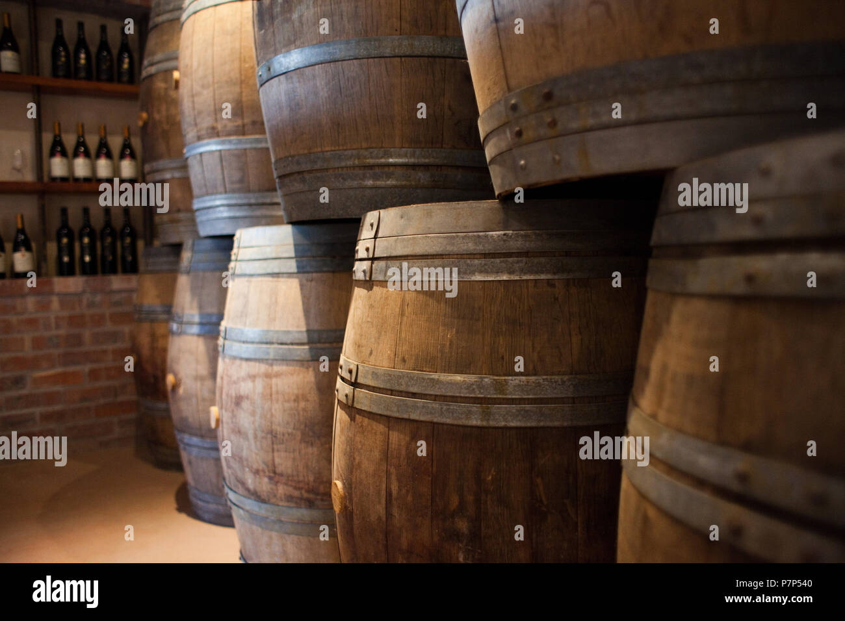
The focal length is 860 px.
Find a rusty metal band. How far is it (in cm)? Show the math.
Location: (497, 242)
Endpoints: (355, 247), (647, 238)
Apparent size = sqrt((647 - 355)^2 + (247 - 238)^2) = 292 px
Real size ≈ 49.0 cm
Distance from the camera = focal length * real size / apparent size = 860 * 49.0 / 292 = 144.3 cm
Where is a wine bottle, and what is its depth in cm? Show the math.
Location: (65, 247)
Endpoints: (64, 207), (67, 275)
Apparent size = sqrt((67 - 64)^2 + (275 - 207)^2) = 68 px
Real size ≈ 32.8 cm
Distance from the camera = focal length * real size / apparent size = 860 * 32.8 / 68 = 414.8 cm
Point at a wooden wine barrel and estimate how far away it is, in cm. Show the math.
Location: (487, 382)
Endpoints: (428, 559), (548, 202)
Apparent size = sqrt((548 - 428)^2 + (559 - 202)^2) = 377 px
Real size ≈ 62.9 cm
Distance from the camera = focal length * real size / apparent size = 860 * 62.9 / 377 = 143.5 cm
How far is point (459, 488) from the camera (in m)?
1.439
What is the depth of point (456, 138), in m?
1.860
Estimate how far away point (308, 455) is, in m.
2.095
